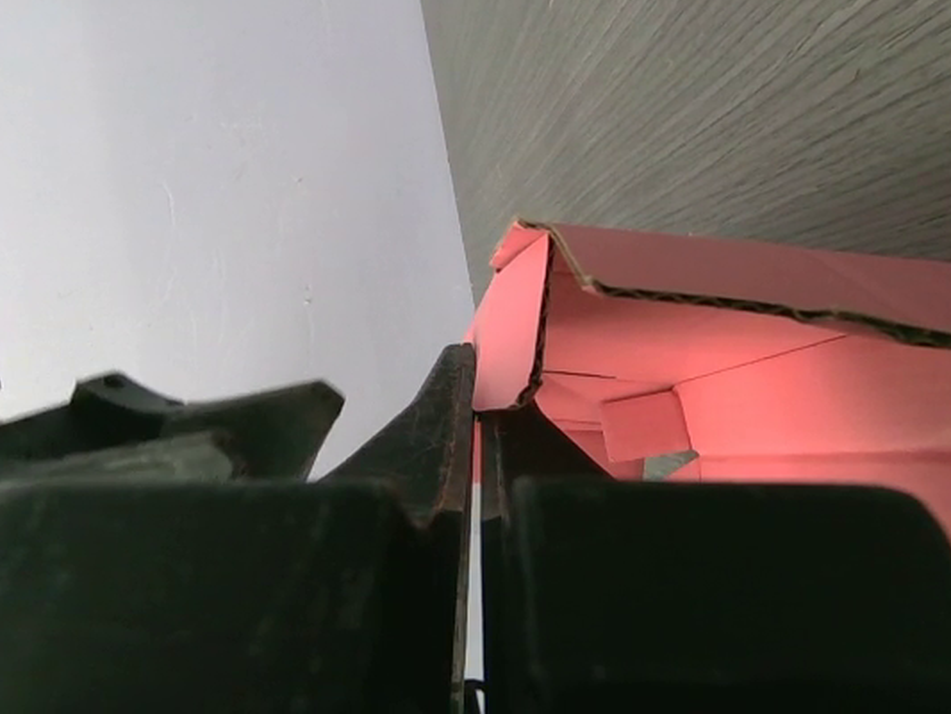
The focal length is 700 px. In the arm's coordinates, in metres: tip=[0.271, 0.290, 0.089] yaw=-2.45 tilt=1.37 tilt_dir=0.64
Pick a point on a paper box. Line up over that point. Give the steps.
Paper box: at (919, 366)
Going straight down, the gripper lands at: (760, 325)
Error right in the image ~ 0.029 m
Error up in the image ~ 0.020 m (measured parallel to the ground, though from here the point appears below the landing spot)
Image right, in the arm's axes = (cos(yaw), sin(yaw)) = (cos(-2.45), sin(-2.45)) = (-0.770, -0.638)
Image up, in the arm's axes = (-sin(yaw), cos(yaw)) = (0.638, -0.770)
Move = error right * image right + error up * image up = 0.029 * (-0.770, -0.638) + 0.020 * (0.638, -0.770) = (-0.010, -0.034) m
Target = tip + move = (0.271, 0.290) + (-0.010, -0.034) = (0.261, 0.256) m
Length of the move = sqrt((-0.010)**2 + (-0.034)**2) = 0.035 m
Lined up before moving (within 0.02 m)? 0.035 >= 0.02, so no
